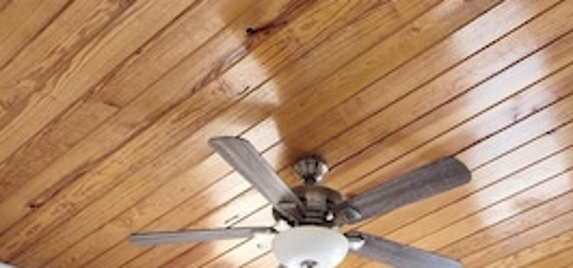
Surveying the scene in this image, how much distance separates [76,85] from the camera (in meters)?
2.28

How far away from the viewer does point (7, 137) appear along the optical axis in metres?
2.47

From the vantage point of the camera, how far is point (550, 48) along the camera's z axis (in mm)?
2152

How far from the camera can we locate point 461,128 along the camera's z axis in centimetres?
242

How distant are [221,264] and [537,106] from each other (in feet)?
3.98

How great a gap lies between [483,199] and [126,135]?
42.7 inches

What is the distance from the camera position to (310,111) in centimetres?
237

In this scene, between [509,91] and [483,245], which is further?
[483,245]

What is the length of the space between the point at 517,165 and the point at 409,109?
1.40ft

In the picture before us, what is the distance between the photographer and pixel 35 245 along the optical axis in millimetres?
2982

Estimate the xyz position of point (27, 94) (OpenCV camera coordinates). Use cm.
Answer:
(-66, -10, 232)

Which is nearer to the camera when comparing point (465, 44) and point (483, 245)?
point (465, 44)

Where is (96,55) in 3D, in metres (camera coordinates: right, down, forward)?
(-0.46, -0.19, 2.19)

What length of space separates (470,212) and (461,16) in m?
0.91

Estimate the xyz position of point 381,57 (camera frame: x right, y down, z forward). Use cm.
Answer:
(23, -19, 219)

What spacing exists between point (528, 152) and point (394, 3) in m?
0.73

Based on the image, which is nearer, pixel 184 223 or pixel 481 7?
pixel 481 7

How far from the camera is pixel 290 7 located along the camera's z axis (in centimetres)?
205

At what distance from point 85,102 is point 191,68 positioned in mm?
319

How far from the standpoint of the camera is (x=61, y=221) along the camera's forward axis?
284 cm

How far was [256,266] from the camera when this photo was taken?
3041mm
